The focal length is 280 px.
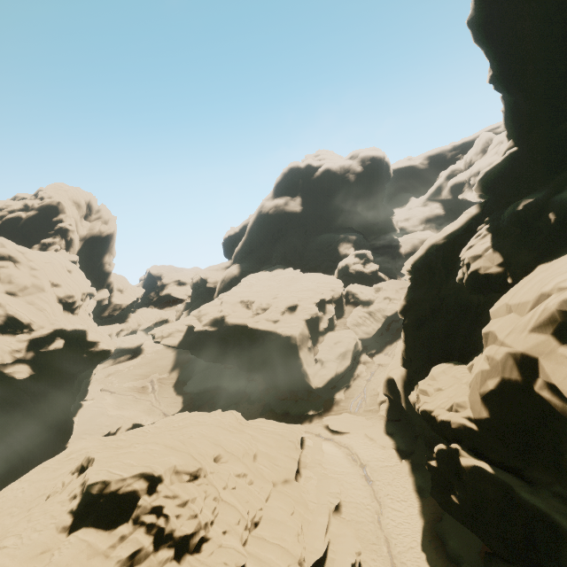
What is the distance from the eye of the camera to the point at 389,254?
69.4 meters

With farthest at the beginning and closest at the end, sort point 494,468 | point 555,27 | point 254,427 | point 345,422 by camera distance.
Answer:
point 345,422 → point 254,427 → point 555,27 → point 494,468

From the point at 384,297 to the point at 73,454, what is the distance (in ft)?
155

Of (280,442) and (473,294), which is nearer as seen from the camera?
(473,294)

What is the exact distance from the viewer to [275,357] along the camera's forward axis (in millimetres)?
42344

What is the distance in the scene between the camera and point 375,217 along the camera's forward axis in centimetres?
7869

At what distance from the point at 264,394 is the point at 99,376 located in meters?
49.2

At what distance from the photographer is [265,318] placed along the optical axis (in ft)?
155

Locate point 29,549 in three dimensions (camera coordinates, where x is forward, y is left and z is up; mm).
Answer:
(12352, 11059, -11599)

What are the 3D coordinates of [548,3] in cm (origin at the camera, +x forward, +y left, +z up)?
(1555, -1455, 1533)

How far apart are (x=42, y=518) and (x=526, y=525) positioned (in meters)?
22.2

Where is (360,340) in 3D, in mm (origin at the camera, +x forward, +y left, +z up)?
(46000, -12434, -9272)

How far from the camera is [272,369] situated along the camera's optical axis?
41844 millimetres

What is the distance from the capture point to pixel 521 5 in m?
16.5

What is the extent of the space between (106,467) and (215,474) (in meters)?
6.83

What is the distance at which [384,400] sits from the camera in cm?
3534

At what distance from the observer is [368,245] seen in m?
71.8

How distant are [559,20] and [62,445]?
66586 millimetres

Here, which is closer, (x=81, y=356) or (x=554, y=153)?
(x=554, y=153)

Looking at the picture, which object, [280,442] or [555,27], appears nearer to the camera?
[555,27]

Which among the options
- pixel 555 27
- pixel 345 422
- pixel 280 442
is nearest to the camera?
pixel 555 27

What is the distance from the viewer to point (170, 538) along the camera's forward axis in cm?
1408

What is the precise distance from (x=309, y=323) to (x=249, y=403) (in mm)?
16332
